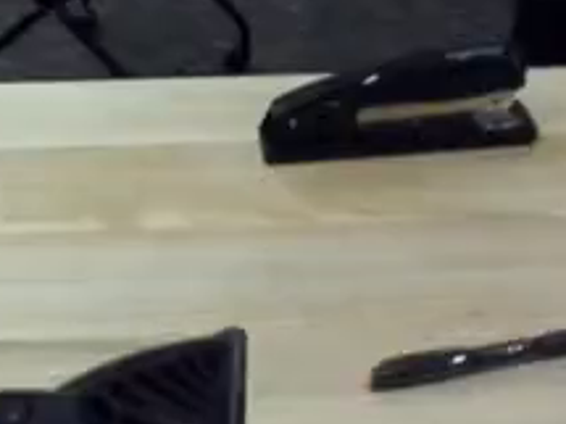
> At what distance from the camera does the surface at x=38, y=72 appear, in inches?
Roughly 91.4 inches
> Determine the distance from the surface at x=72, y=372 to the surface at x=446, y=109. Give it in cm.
Roughly 30.7 centimetres
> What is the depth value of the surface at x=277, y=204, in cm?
Roughly 60.5 centimetres
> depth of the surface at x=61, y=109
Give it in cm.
Roughly 69.1 centimetres
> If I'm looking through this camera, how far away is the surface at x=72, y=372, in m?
Roughly 0.492 metres
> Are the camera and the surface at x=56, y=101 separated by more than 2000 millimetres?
No
